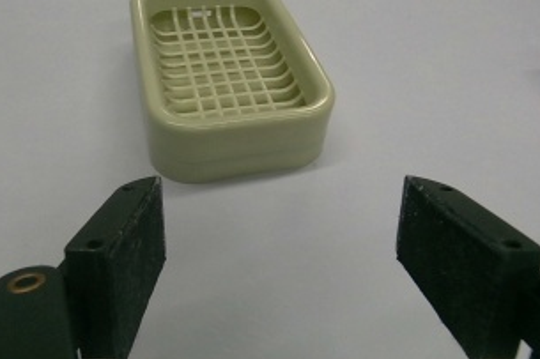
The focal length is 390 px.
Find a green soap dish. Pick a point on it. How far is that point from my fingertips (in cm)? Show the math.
Where the fingertips would meet: at (273, 206), depth: about 11.4 cm
Green soap dish: at (239, 92), depth: about 19.9 cm
Forward = object depth - fingertip depth = 19.9 - 11.4 = 8.5 cm
Right of the fingertips: about -1.0 cm
Down from the fingertips: about -5.3 cm
Straight-line distance = sqrt(forward^2 + right^2 + down^2) = sqrt(8.5^2 + (-1.0)^2 + (-5.3)^2) = 10.1 cm
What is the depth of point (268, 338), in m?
0.14
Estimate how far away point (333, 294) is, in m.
0.15
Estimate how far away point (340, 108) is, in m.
0.21
